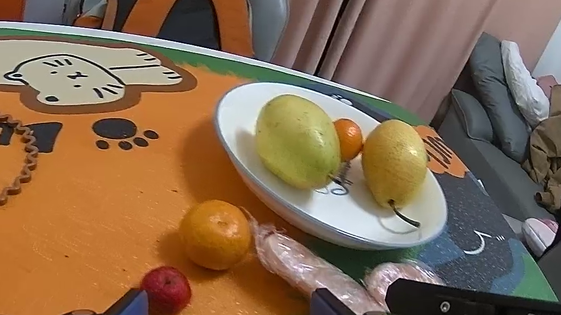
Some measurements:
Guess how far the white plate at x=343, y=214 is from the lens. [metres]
0.29
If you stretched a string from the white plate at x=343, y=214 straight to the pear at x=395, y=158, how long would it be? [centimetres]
6
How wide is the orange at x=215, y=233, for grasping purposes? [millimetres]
38
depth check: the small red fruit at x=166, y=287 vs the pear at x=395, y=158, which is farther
pear
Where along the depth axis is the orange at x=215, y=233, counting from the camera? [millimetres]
206
